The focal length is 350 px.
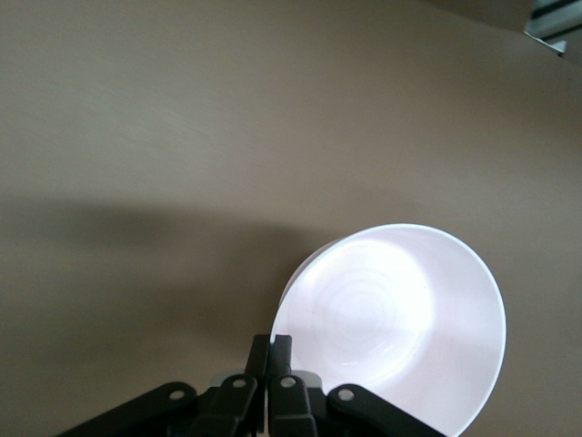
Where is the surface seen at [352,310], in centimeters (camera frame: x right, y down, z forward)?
(3.4, 5.1, 20.2)

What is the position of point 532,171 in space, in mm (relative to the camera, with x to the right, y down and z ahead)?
(250, -53, 366)

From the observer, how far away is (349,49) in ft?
0.969

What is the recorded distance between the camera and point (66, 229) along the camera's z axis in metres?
0.241

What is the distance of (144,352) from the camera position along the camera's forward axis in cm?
26.6

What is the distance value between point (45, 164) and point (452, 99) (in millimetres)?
337

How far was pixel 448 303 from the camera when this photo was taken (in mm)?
190

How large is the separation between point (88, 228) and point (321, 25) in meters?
0.238

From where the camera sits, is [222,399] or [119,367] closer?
[222,399]

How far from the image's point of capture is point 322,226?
305mm

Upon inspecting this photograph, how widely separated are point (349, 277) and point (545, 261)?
1.010ft

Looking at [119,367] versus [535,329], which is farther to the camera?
[535,329]

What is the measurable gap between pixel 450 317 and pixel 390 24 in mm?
250

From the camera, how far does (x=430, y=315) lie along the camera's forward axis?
19.9 centimetres

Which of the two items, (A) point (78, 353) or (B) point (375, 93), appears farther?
(B) point (375, 93)

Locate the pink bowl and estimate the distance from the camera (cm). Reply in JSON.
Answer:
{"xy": [401, 320], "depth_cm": 20.3}

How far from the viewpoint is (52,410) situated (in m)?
0.251

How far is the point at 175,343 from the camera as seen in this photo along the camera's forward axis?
272 millimetres
